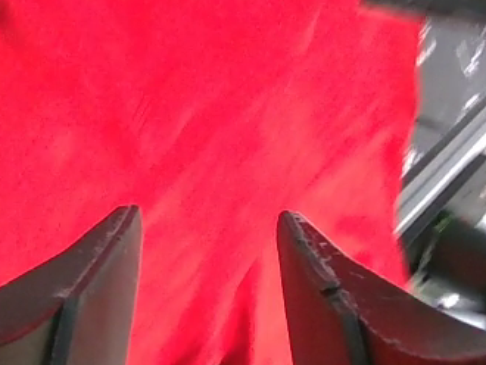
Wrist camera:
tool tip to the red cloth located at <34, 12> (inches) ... 4.0
